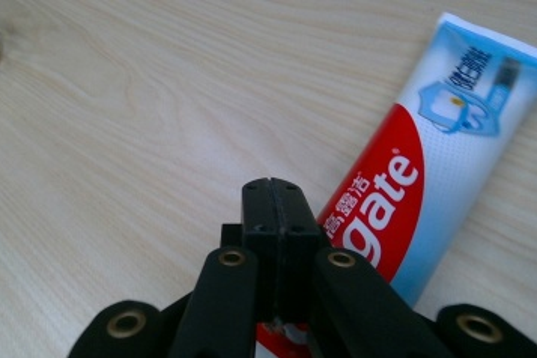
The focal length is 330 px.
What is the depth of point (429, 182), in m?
0.119
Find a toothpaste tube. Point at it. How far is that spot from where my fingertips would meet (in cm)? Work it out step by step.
Where the fingertips would meet: at (261, 199), depth ≈ 11.2 cm
Toothpaste tube: at (391, 215), depth ≈ 11.7 cm
Forward = object depth - fingertip depth = 11.7 - 11.2 = 0.5 cm
Right of the fingertips ≈ 4.7 cm
Down from the fingertips ≈ 0.6 cm
Total distance = √(forward² + right² + down²) = √(0.5² + 4.7² + 0.6²) = 4.8 cm
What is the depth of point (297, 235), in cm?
7.6
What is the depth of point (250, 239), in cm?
7.7
